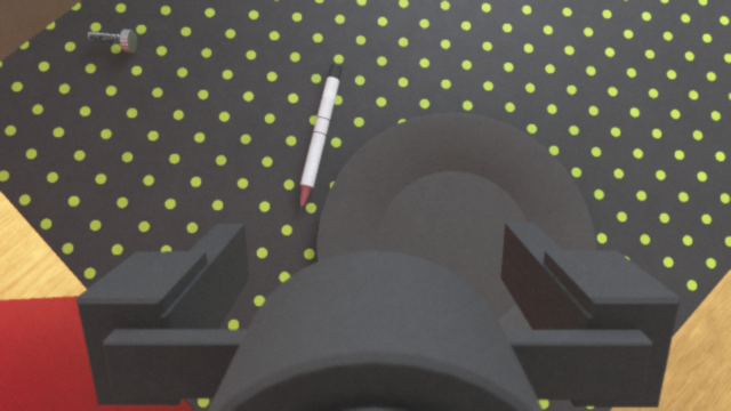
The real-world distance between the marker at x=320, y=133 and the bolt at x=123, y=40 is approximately 18.9 centimetres.
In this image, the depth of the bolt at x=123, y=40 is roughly 40.1 centimetres.
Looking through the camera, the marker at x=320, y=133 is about 40.4 centimetres away.
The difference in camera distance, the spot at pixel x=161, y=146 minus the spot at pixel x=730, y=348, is -77.6 centimetres.
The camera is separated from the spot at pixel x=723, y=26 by 45.9 centimetres.
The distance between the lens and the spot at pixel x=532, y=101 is 43.4 centimetres.
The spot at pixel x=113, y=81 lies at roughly 41.2 centimetres from the camera.
